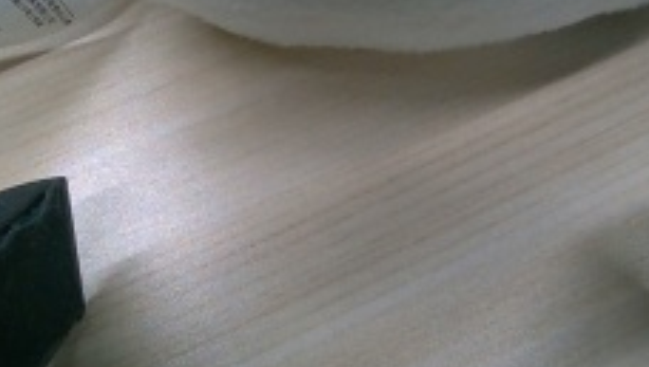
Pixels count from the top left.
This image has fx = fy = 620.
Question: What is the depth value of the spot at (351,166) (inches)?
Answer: It's about 4.3 inches away.

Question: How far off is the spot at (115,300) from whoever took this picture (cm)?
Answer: I'd estimate 9.9 centimeters.

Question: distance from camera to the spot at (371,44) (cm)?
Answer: Estimated at 8.4 centimeters.

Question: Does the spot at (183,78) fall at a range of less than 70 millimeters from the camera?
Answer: no

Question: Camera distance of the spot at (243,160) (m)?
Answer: Somewhere near 0.109 meters.

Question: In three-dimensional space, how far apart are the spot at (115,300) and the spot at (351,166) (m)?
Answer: The distance is about 0.045 meters.

